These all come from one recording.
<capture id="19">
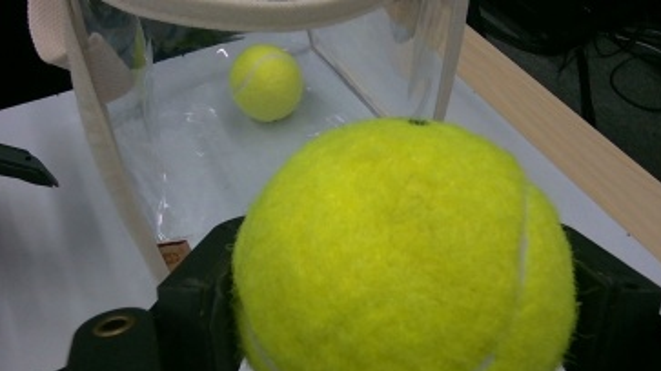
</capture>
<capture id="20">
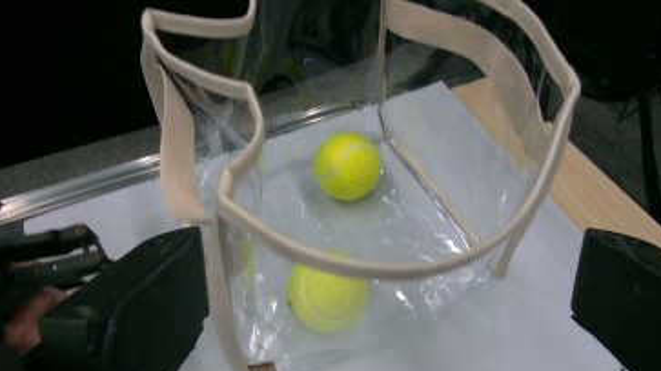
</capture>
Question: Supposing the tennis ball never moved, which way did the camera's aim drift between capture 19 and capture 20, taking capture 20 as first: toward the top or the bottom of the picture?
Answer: the bottom

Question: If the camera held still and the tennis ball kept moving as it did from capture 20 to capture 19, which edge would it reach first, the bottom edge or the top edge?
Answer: the top edge

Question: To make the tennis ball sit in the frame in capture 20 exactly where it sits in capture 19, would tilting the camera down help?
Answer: yes

